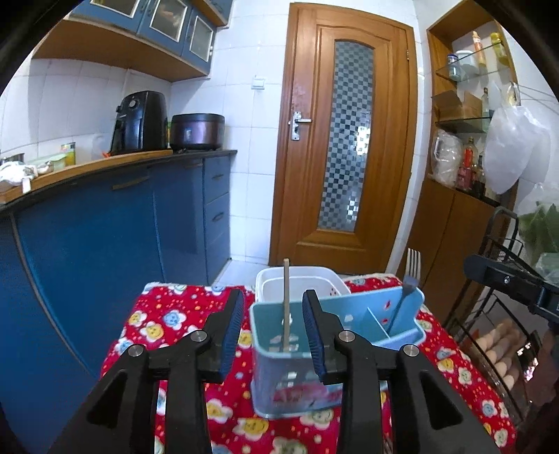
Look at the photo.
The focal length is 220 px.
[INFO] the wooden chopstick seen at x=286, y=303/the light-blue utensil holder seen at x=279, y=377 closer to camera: The light-blue utensil holder.
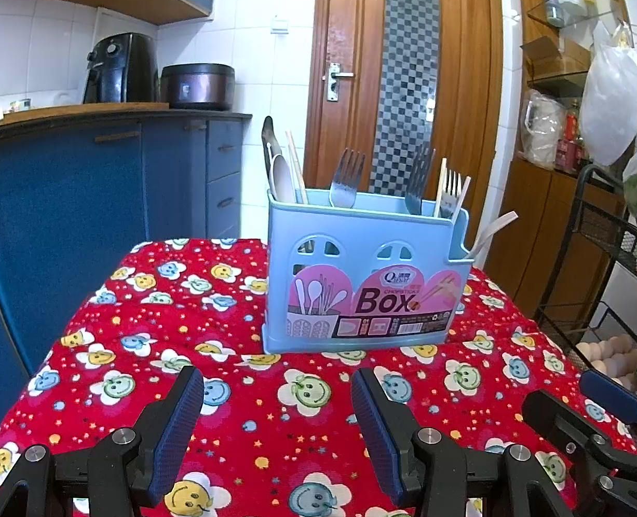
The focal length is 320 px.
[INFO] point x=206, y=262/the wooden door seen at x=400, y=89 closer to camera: Point x=206, y=262.
